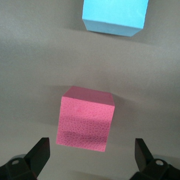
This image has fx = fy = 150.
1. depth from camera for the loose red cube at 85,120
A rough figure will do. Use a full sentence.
Relative to the camera, the loose red cube at 85,120 sits at a depth of 0.16m.
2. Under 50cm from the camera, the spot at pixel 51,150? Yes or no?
yes
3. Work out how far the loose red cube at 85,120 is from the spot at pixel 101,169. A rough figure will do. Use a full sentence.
A straight line from the loose red cube at 85,120 to the spot at pixel 101,169 would be 0.13m long.
